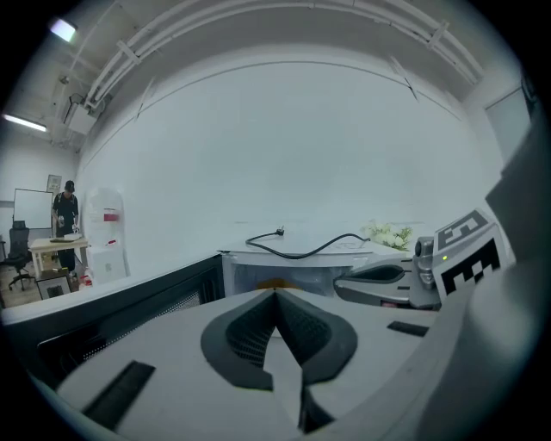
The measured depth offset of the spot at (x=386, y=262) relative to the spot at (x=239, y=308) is 7.2 centimeters.
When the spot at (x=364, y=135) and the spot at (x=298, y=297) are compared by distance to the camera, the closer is the spot at (x=298, y=297).
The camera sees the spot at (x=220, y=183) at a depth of 63.6 centimeters.
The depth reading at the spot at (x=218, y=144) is 64.0 centimeters.
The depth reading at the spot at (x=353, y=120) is 55.0 centimeters.
